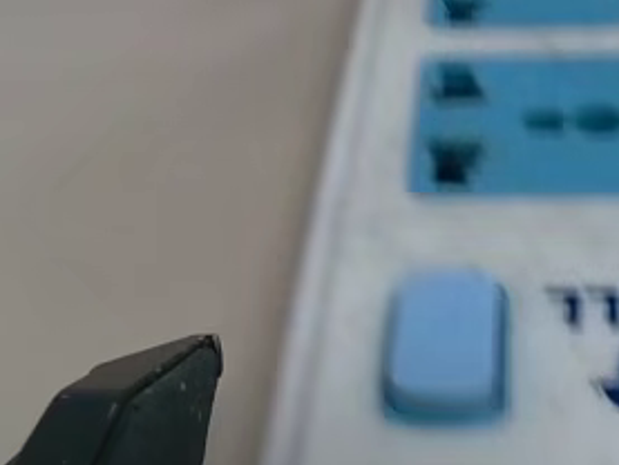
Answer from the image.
I want to know how far the surface at x=479, y=235 is from the camera. [cm]
=> 10.3 centimeters
Need the closer of the surface at x=526, y=441 and the surface at x=320, y=240 to the camera.
=> the surface at x=526, y=441
The surface at x=488, y=354 or the surface at x=372, y=148, which one's closer?
=> the surface at x=488, y=354
Please report the distance between the lens and the surface at x=617, y=363. [cm]
=> 8.5 centimeters
Where along the depth axis is the surface at x=575, y=334, counting from the camera? [cm]
=> 8.9 centimeters
